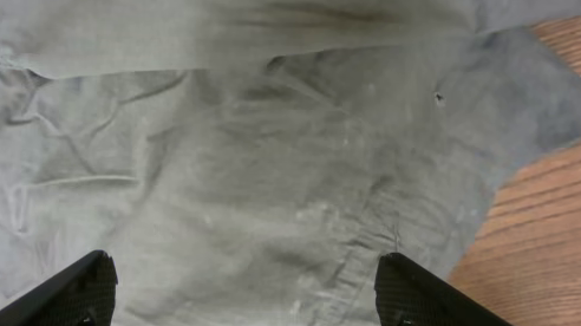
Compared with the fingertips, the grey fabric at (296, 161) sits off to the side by 2.8 centimetres to the right.
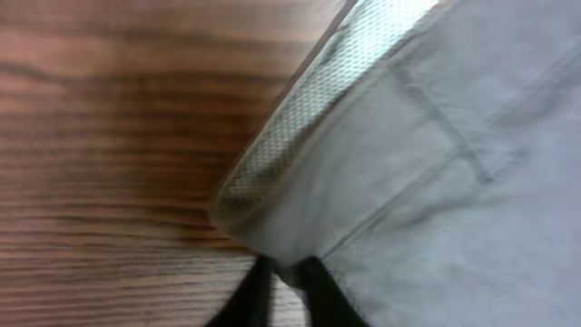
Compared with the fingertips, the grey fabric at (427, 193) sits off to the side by 5.0 centimetres to the right.
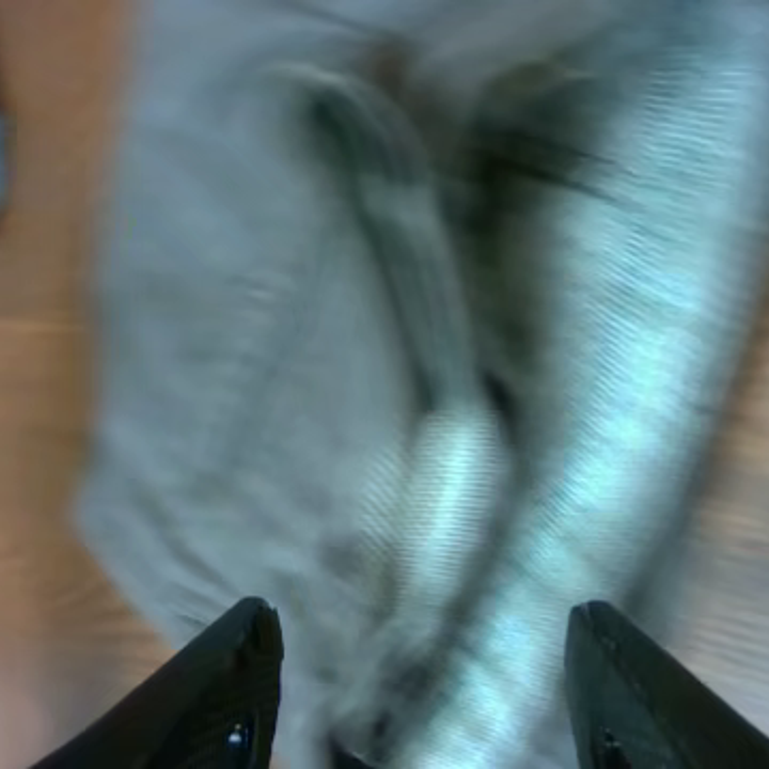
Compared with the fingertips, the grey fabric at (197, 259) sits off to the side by 10.2 centimetres to the left.
